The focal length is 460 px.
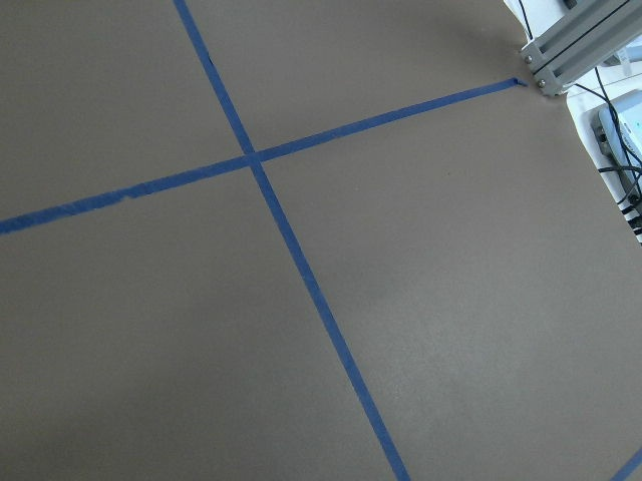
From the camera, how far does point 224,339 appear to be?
329mm

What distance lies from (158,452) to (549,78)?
541mm

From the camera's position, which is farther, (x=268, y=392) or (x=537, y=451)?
(x=537, y=451)

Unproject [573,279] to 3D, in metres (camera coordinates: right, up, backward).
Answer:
(0.260, -0.042, -0.480)

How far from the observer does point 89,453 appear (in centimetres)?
28.0

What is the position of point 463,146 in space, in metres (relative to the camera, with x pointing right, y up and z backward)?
(0.146, 0.095, -0.477)

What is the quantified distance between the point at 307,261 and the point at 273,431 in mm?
128

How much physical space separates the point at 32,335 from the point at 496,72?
516mm

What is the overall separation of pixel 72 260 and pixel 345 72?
292 millimetres

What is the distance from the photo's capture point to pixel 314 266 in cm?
37.3

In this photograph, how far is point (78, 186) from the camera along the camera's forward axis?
0.323 meters

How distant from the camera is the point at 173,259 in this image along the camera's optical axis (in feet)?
1.091

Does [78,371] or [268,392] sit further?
[268,392]

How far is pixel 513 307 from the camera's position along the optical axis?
438 mm

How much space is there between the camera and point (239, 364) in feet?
1.078

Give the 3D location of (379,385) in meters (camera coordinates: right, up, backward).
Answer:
(0.045, -0.115, -0.364)

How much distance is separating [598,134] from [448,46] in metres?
0.366

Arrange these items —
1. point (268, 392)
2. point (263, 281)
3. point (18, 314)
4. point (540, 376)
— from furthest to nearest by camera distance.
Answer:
point (540, 376) → point (263, 281) → point (268, 392) → point (18, 314)

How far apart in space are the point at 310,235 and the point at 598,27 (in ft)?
1.244

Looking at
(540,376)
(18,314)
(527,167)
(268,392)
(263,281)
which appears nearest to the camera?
(18,314)

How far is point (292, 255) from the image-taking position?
36.9cm

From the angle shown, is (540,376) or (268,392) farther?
(540,376)

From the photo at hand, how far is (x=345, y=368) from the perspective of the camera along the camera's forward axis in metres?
0.357
